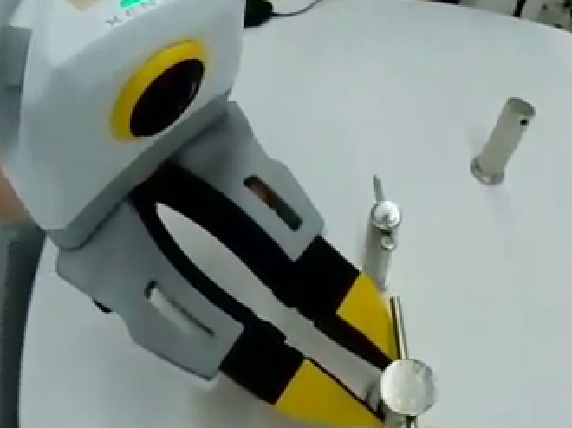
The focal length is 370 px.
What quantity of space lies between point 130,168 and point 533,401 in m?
0.21

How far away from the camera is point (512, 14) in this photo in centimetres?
151.9

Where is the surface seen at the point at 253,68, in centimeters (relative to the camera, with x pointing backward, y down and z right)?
(-33.0, -13.6, -3.8)

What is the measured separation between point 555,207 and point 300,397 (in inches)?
8.80

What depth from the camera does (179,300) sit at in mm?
109

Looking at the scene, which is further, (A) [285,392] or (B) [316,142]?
(B) [316,142]

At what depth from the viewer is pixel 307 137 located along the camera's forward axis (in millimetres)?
265

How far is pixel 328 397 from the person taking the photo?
0.376ft

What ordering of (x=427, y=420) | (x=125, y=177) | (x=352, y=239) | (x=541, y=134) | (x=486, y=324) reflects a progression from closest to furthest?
1. (x=125, y=177)
2. (x=427, y=420)
3. (x=486, y=324)
4. (x=352, y=239)
5. (x=541, y=134)

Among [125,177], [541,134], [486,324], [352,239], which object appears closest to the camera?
[125,177]

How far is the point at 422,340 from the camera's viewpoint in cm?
17.2

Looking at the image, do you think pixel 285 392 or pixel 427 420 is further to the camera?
pixel 427 420

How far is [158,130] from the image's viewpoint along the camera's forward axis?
8.9cm

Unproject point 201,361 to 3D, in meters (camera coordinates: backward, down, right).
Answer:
(-0.106, 0.043, -0.028)

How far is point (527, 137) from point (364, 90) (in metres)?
0.14

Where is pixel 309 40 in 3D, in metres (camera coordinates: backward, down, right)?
(-0.354, -0.180, 0.012)

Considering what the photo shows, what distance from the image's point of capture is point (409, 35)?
1.169 ft

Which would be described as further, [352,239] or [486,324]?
[352,239]

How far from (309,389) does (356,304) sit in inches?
1.44

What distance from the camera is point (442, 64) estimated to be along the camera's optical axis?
12.54 inches

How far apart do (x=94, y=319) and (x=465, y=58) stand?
0.40 m

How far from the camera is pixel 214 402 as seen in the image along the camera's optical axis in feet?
0.55

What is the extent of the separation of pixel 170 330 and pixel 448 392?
136 mm
